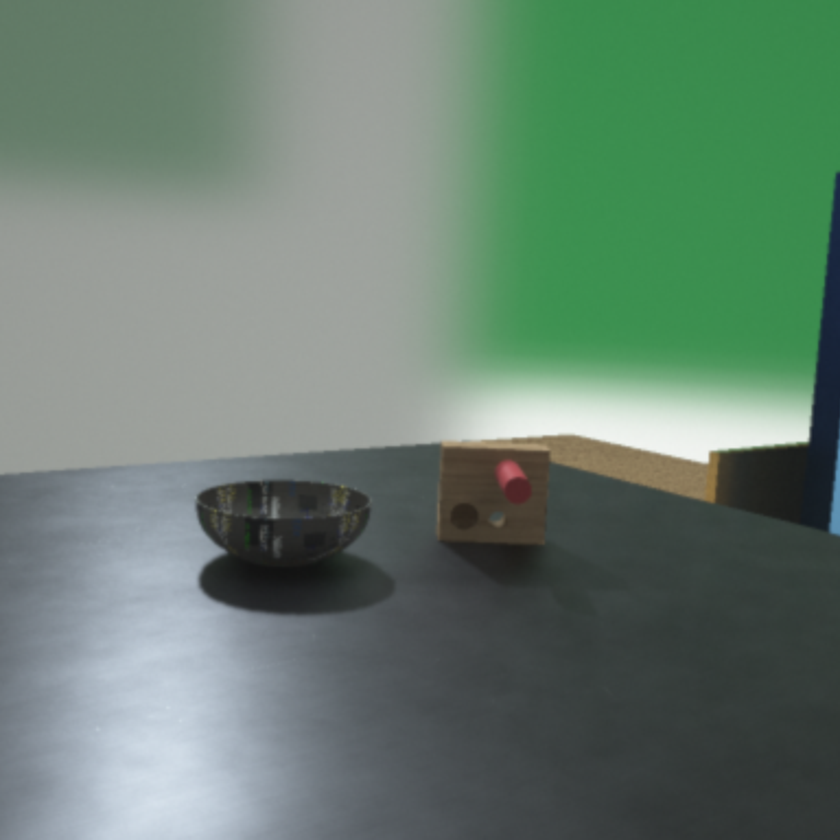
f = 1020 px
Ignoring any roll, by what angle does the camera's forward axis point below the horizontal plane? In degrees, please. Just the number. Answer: 8
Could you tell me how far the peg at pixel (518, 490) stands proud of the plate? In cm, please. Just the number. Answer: 6.4
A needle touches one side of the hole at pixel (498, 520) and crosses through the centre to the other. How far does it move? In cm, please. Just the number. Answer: 1.4
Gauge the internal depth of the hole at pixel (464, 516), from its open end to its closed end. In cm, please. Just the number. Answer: 2.1
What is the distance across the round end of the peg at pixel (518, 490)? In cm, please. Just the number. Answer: 2.0
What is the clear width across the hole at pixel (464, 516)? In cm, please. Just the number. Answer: 2.2
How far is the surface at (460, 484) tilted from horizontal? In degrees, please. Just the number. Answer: 90
